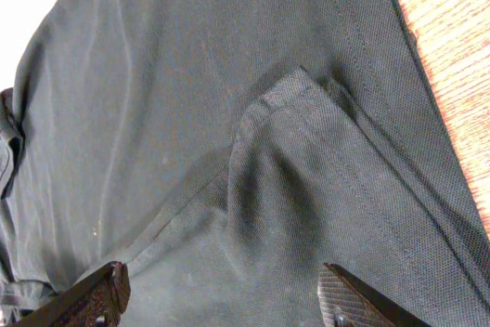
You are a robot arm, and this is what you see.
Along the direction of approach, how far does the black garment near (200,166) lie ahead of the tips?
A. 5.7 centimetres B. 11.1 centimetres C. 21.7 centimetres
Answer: B.
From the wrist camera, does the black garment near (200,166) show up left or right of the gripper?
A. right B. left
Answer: B.
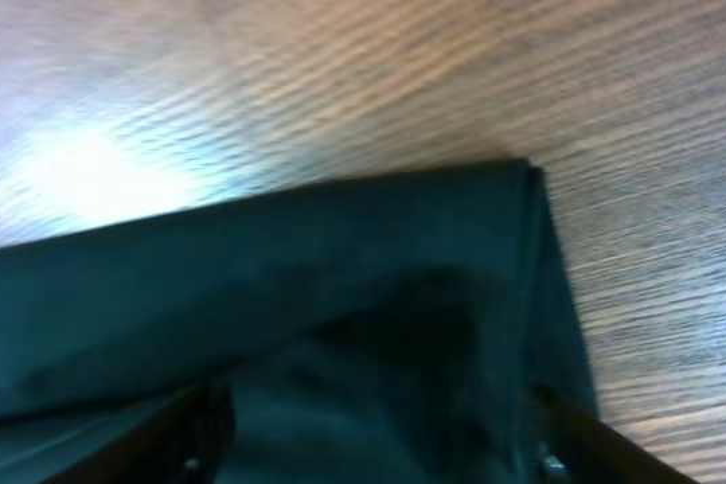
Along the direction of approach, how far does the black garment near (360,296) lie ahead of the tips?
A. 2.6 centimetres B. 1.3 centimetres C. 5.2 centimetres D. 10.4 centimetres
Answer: C.
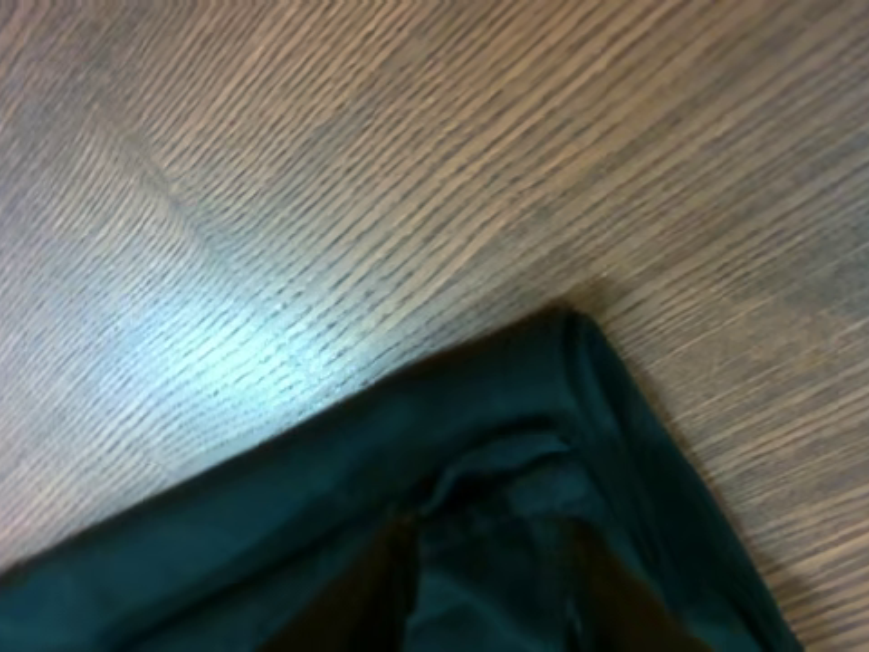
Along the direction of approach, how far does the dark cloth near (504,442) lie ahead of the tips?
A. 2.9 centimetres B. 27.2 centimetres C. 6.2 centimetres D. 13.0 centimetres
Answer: C.
